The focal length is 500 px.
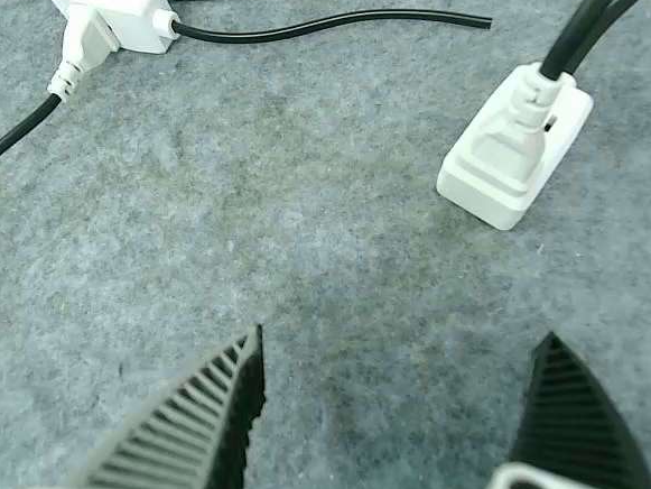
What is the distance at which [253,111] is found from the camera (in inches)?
7.14

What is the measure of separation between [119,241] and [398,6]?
0.129 meters

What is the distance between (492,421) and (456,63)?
0.112 metres

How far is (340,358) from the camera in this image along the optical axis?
148mm

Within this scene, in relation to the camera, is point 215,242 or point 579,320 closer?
point 579,320

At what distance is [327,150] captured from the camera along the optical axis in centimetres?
17.0

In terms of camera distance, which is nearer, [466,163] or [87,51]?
[466,163]

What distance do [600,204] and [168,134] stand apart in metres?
0.144

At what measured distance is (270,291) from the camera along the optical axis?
0.159 metres

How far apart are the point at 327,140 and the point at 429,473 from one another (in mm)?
106

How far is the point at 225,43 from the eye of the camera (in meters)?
0.191

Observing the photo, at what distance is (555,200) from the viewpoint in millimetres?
149

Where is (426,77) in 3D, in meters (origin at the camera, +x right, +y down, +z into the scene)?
(0.034, -0.055, 0.170)

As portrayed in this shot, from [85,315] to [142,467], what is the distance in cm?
9.8

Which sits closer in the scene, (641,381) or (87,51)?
(641,381)

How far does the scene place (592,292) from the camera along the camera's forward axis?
140mm

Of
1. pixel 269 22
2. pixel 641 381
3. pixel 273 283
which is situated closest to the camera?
pixel 641 381

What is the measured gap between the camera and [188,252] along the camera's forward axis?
0.168 metres

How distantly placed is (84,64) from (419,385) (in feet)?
0.545

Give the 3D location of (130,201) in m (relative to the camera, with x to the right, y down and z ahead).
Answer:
(-0.070, -0.015, 0.181)

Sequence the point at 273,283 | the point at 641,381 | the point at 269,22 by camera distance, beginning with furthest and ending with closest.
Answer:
1. the point at 269,22
2. the point at 273,283
3. the point at 641,381

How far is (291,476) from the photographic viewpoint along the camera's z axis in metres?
0.142

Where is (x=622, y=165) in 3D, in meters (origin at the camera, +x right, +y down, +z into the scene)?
(0.086, -0.023, 0.148)
